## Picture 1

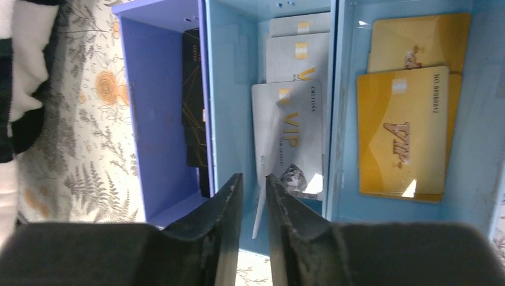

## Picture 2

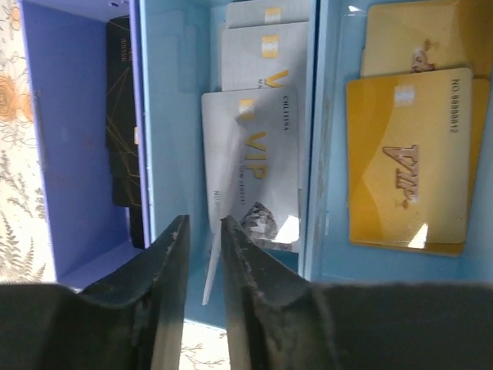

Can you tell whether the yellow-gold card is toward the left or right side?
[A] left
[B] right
[B] right
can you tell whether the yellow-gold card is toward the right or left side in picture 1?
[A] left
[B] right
[B] right
